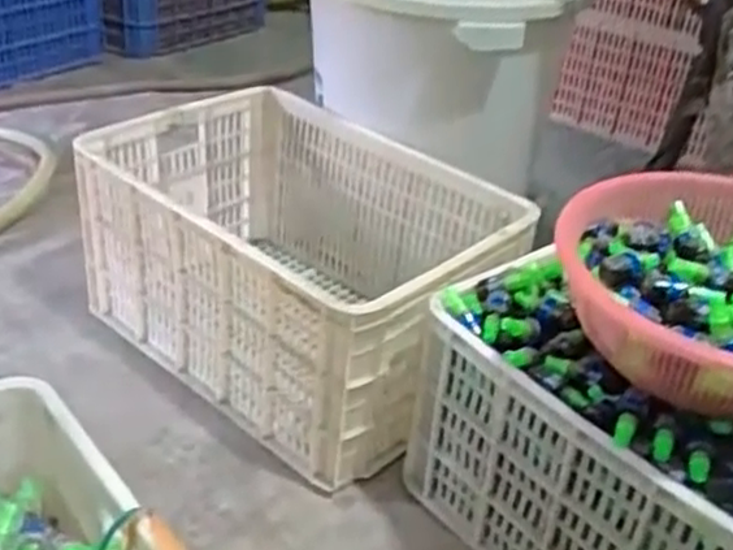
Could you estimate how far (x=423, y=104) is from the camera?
5.027 ft

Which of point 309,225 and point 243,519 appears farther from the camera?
point 309,225

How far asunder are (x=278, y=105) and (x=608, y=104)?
3.695 feet

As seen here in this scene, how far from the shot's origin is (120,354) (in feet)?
4.566

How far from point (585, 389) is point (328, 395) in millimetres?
331

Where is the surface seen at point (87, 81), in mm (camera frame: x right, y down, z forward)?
(-714, -496, 2295)

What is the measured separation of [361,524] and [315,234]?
0.652 meters

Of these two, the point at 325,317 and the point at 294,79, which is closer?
the point at 325,317

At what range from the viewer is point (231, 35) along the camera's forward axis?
2.708 m

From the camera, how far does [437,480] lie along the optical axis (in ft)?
3.843

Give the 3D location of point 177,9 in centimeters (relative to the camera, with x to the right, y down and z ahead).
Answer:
(-54.2, -75.9, 257.8)

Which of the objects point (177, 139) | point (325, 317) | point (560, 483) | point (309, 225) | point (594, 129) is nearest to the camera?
point (560, 483)

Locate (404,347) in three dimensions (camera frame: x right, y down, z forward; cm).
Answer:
(5.1, 9.7, 117.8)

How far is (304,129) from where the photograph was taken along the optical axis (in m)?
1.571

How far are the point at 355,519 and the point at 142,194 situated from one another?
0.540m

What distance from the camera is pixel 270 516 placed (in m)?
1.159

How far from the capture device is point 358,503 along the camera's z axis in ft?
3.928

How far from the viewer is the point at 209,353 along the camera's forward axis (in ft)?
4.354

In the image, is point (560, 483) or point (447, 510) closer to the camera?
point (560, 483)

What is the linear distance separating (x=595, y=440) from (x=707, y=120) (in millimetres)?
1073

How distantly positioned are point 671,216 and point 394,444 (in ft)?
1.641

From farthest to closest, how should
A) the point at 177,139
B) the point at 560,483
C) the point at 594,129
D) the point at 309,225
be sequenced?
the point at 594,129 > the point at 309,225 > the point at 177,139 > the point at 560,483

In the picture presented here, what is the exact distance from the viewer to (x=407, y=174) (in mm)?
1448
